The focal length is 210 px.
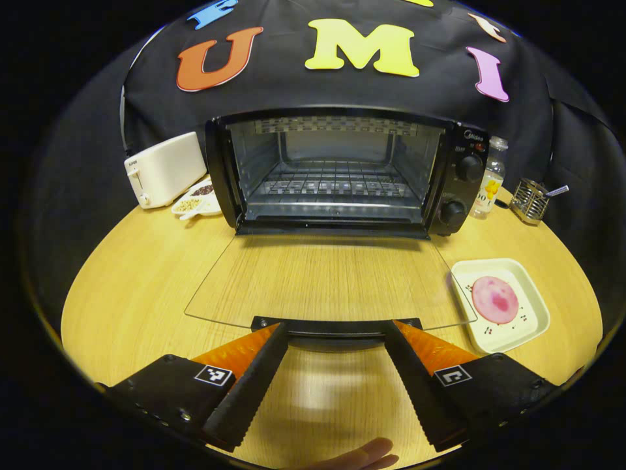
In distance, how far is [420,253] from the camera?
25.1 centimetres

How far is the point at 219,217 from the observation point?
1.161 ft

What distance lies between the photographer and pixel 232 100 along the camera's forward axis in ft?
1.513

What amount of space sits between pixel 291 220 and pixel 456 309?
236 millimetres

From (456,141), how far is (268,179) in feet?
0.938

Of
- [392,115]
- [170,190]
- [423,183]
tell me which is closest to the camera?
[392,115]

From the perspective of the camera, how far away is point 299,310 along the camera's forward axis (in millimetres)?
199

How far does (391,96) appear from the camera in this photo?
441 mm

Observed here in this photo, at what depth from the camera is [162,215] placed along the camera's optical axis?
37.7 cm

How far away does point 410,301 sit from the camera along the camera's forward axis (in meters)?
0.194

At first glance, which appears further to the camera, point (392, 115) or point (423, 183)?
point (423, 183)

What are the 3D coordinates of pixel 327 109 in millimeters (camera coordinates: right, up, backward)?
(10, 144, -175)

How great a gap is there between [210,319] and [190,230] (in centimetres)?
20.5

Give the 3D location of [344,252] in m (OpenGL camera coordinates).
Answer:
(0.041, -0.025, -0.265)

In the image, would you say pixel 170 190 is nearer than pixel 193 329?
No

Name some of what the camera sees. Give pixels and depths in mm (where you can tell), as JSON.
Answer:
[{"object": "food", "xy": [495, 299], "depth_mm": 168}, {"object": "wire holder", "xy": [529, 200]}, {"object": "wire rack", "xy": [336, 185]}, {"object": "white toaster", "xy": [164, 168]}, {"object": "glass door", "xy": [328, 277]}, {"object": "white square plate", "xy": [533, 313]}]

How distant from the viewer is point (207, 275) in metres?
0.242

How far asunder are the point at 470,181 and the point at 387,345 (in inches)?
8.58
